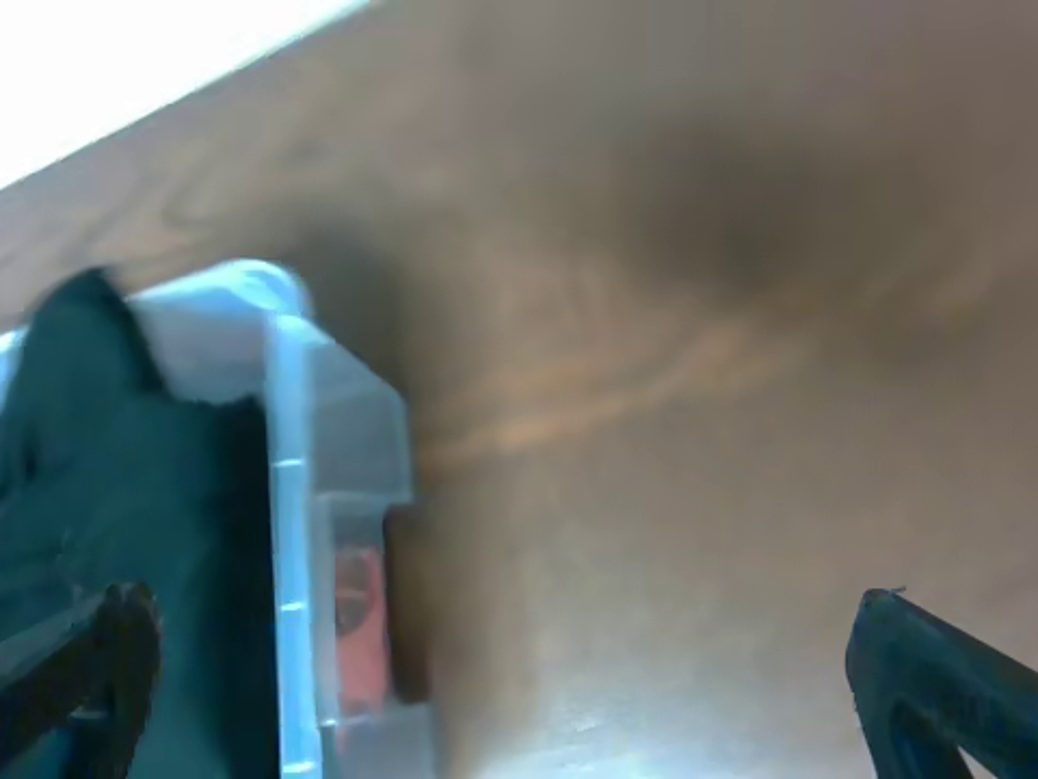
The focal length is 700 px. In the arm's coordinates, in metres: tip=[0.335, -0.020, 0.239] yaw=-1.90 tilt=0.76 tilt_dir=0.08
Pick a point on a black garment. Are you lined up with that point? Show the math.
Black garment: at (74, 498)
Where the gripper would land if lowered vertically: (696, 591)
Gap right in the picture ~ -0.221 m
Gap up in the picture ~ 0.034 m
Picture right, in the arm's axes = (cos(yaw), sin(yaw)) = (cos(-1.90), sin(-1.90)) = (-0.323, -0.946)
Picture up, in the arm's axes = (-sin(yaw), cos(yaw)) = (0.946, -0.323)
Move = gap right * picture right + gap up * picture up = -0.221 * (-0.323, -0.946) + 0.034 * (0.946, -0.323) = (0.104, 0.198) m
New position = tip + move = (0.335, -0.020) + (0.104, 0.198) = (0.439, 0.178) m
Length of the move = sqrt(0.104**2 + 0.198**2) = 0.224 m
Lined up (within 0.02 m)? 0.224 >= 0.02, so no
